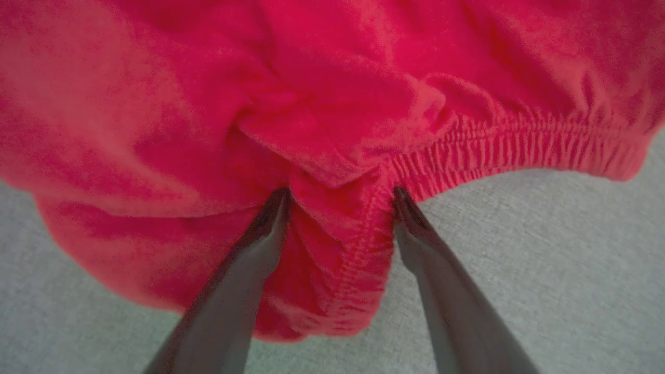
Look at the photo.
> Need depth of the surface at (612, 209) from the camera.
9.1 cm.
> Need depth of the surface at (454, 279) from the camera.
6.2 cm.
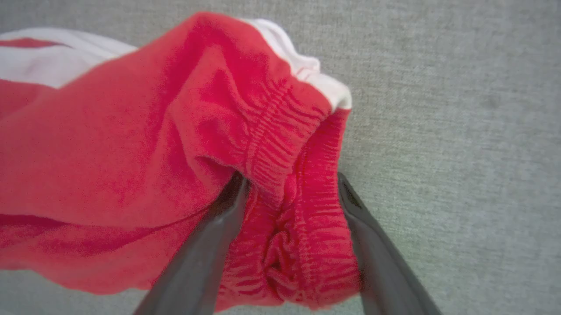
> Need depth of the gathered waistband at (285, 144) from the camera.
7.5 cm.
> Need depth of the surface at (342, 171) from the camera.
9.3 cm.
